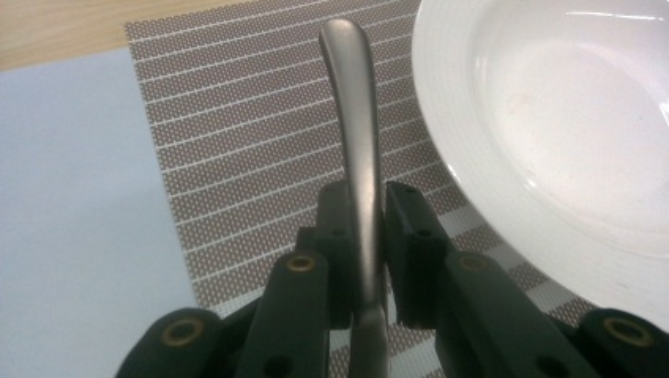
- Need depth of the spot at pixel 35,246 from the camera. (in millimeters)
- It's about 137 millimeters away.
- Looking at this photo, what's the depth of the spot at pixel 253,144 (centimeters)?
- Looks like 16.1 centimeters.
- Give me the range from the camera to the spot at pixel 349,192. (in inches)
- The depth is 3.8 inches.
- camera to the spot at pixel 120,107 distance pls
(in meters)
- Depth: 0.160 meters.
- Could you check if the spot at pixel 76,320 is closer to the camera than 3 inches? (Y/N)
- N
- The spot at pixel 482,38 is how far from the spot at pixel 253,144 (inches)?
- That's roughly 4.8 inches.
